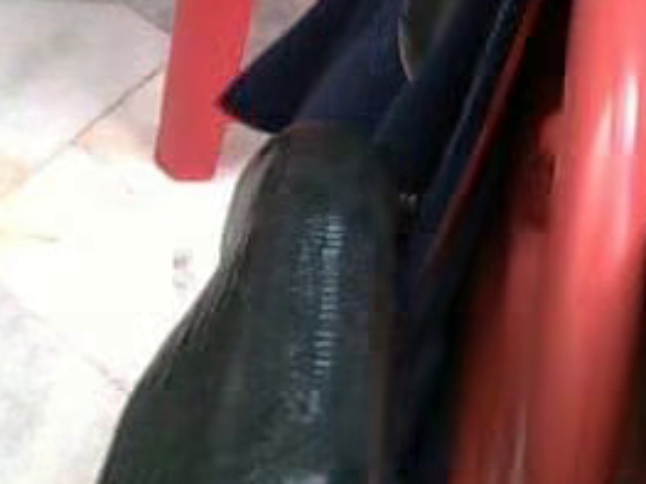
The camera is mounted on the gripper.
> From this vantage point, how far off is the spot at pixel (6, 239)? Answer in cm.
95.0
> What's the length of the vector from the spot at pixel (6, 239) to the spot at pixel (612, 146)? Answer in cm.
92.9
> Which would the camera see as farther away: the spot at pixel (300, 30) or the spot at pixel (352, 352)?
spot at pixel (300, 30)
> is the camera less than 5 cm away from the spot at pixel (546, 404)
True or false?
False.
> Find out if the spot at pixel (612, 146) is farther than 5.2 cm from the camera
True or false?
True.
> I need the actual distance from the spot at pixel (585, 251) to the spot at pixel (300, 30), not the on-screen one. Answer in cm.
17.9
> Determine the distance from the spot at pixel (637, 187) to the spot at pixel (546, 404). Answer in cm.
1.8
